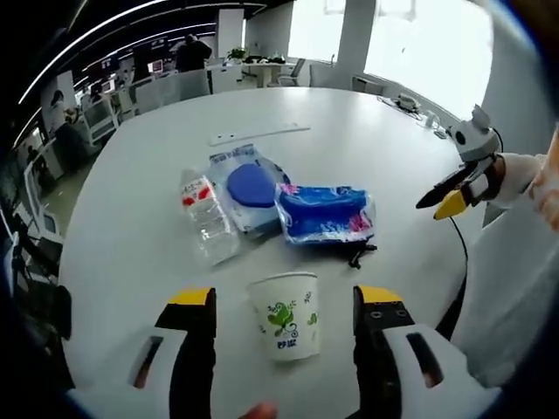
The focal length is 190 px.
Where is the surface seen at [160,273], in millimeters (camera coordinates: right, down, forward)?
(-170, 90, 198)

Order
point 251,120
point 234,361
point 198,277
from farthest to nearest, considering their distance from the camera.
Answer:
point 251,120 > point 198,277 > point 234,361

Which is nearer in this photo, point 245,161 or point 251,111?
point 245,161

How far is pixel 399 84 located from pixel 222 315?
2.771 m

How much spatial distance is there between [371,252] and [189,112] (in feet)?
2.505

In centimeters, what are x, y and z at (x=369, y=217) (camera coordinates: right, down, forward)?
(12.2, 1.5, 24.7)

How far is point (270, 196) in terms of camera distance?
11.62 inches

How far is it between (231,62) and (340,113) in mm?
3055

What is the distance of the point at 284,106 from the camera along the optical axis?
0.645m

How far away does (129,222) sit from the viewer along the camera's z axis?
0.244 m

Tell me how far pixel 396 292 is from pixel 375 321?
0.188m

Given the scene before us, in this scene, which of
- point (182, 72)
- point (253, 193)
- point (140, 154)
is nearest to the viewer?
point (253, 193)

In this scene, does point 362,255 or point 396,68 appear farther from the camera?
point 396,68

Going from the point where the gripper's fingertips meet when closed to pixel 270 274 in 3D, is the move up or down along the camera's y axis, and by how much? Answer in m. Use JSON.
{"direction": "down", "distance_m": 0.033}

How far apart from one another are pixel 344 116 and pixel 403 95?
1056 millimetres

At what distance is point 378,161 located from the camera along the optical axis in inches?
16.99

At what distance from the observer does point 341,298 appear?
20.3cm

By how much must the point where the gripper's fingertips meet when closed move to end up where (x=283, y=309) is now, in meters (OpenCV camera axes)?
(0.001, 0.036, 0.016)

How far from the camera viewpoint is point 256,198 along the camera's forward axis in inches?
11.37

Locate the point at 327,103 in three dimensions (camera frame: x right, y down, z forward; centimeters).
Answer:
(19.8, -49.0, 75.6)

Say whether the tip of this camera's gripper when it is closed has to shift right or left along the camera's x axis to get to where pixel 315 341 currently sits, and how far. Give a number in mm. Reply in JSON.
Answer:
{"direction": "right", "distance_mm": 30}

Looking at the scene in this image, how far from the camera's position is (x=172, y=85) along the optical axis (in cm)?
70.3

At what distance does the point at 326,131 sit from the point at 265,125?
18.1 centimetres

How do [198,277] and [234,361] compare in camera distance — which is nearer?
[234,361]

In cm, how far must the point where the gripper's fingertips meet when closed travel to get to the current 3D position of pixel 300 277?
4.1

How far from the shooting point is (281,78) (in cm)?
238.2

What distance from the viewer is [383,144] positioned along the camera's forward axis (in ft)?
1.693
